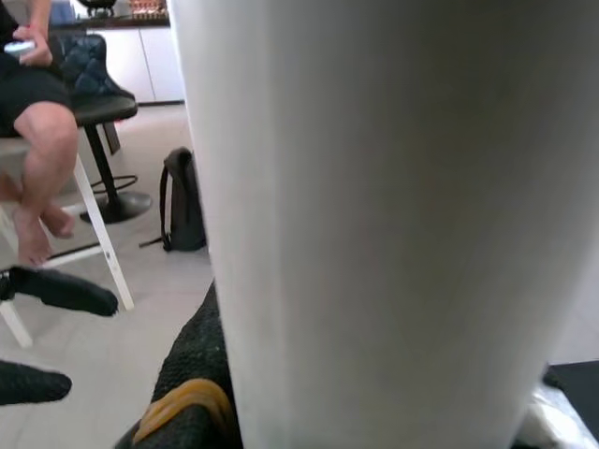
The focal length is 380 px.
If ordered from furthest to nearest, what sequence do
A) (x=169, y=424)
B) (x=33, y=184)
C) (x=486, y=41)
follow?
(x=33, y=184), (x=169, y=424), (x=486, y=41)

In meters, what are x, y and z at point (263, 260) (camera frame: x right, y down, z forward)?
(-0.005, 0.005, 0.050)

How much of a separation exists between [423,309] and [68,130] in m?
1.173

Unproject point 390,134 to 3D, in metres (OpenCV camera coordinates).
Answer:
(0.009, -0.009, 0.039)

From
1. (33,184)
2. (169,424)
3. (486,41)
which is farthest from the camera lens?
(33,184)

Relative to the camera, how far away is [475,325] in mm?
49

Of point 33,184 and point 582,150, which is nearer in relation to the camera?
point 582,150

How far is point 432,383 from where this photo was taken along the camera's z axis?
0.177 feet

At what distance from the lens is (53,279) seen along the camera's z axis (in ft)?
0.893

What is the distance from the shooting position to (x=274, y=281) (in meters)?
0.051

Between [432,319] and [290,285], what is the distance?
0.062 feet

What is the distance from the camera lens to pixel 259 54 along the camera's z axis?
0.040m

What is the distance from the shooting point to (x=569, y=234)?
0.150 feet

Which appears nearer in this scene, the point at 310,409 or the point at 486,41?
the point at 486,41

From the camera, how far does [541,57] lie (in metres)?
0.036

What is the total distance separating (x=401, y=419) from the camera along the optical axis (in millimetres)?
58

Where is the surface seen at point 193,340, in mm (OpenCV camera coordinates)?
(-20, 22, 69)

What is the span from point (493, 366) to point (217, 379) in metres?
0.044

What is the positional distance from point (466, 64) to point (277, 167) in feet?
0.073

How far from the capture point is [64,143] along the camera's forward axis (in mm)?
995
